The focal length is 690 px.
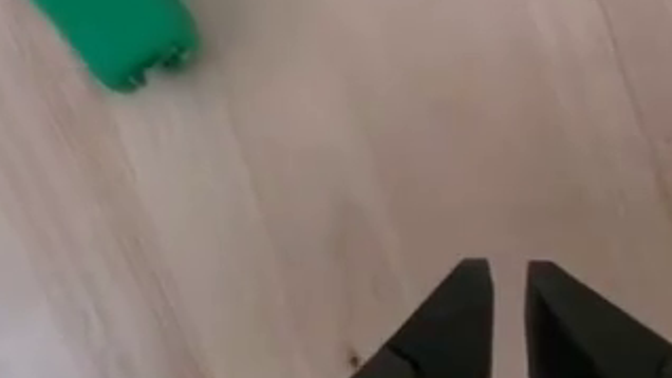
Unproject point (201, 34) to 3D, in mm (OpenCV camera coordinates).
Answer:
(-25, -29, 136)

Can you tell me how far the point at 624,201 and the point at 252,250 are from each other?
0.071 m

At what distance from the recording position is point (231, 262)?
14.0cm

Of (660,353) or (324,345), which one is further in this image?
(324,345)

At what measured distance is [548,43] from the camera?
117 millimetres

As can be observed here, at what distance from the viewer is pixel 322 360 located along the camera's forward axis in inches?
5.41

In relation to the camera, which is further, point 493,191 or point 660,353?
point 493,191

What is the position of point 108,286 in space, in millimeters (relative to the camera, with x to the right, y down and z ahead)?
(-45, 20, 148)

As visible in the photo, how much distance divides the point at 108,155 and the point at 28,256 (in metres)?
0.028

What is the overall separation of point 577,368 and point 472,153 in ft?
0.185

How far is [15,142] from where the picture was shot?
150mm

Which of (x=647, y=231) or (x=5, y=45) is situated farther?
(x=5, y=45)

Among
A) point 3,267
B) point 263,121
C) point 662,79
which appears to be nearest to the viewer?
point 662,79

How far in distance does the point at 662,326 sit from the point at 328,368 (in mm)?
64

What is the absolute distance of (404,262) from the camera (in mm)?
130

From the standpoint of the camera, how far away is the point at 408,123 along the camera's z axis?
12.6cm

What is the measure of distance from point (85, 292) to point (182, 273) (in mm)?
22

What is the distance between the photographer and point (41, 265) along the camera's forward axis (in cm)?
15.2

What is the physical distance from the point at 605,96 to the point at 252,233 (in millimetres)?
72

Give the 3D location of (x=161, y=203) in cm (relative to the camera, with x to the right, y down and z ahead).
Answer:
(-3.3, 0.3, 14.3)

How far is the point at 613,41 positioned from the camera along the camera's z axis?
114 mm

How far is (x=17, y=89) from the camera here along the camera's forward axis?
0.149 metres

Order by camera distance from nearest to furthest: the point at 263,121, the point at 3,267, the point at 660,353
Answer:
the point at 660,353, the point at 263,121, the point at 3,267
